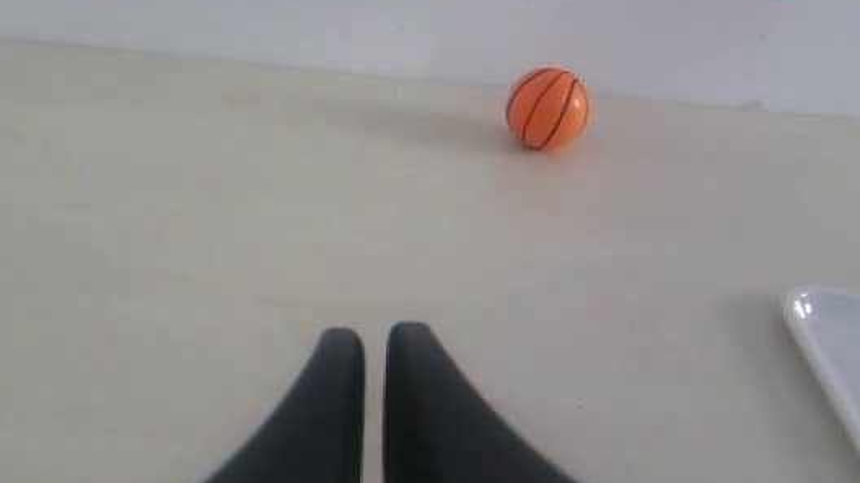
i need the depth for the white tray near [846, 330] The distance between the camera and the white tray comes out to 44.7cm.
teleop check: sideways distance from claw to the white tray? Taken left-right from the claw, the white tray is located 25.8cm right.
